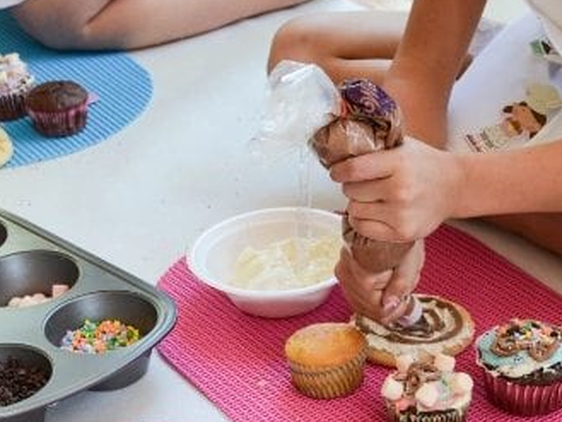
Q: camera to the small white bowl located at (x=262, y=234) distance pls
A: 1.62 m
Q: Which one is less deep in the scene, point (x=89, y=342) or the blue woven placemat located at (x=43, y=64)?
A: point (x=89, y=342)
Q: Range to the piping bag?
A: 1.28 m
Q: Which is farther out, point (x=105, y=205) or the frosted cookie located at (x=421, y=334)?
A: point (x=105, y=205)
